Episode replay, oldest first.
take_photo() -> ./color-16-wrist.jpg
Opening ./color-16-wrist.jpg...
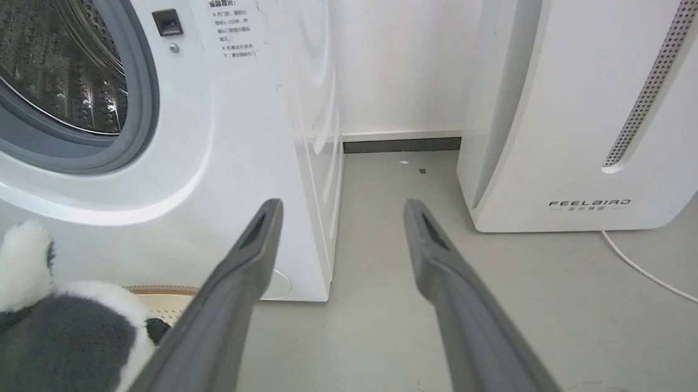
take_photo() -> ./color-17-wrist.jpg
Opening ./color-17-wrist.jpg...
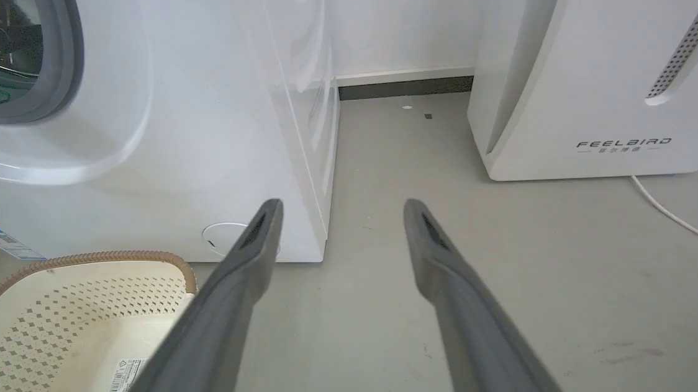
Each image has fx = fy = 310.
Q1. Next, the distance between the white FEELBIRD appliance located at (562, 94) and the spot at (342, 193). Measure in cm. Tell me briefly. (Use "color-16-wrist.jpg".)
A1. Estimated: 52.4 cm.

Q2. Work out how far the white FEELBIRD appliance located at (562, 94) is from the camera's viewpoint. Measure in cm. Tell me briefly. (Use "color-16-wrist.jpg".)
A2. Close to 43.6 cm.

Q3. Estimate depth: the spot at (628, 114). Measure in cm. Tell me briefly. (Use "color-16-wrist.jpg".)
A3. Looks like 44.7 cm.

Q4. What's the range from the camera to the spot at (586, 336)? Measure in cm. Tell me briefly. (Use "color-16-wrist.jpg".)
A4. About 50.3 cm from the camera.

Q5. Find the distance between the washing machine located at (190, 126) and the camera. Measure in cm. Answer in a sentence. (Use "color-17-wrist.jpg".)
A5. I'd estimate 28.8 cm.

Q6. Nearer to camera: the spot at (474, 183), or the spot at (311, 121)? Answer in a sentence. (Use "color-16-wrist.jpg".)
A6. The spot at (311, 121) is in front.

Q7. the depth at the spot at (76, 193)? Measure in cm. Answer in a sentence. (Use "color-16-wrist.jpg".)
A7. The spot at (76, 193) sits about 42.7 cm away.

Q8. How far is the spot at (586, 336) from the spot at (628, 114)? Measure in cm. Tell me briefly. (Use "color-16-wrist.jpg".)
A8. Best guess: 35.7 cm.

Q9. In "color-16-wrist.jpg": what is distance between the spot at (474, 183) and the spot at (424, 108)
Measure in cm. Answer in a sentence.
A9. My estimate is 29.4 cm.

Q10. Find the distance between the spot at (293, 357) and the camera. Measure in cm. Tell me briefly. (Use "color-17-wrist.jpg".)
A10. Estimated at 42.6 cm.

